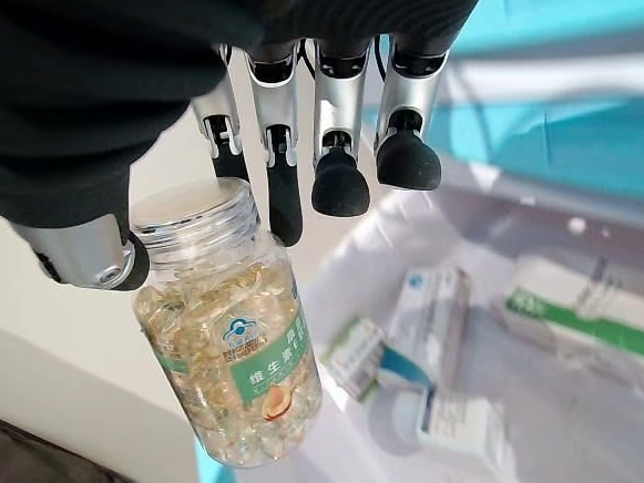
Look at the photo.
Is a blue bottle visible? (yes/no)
no
Which would the camera see as farther away: point 287,377 or point 129,315?
point 129,315
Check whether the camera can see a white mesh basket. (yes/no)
no
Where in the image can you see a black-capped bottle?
not in view
What's the depth of the bottle near 233,342 in this frame? [centimetres] No need to be exact.
11 cm
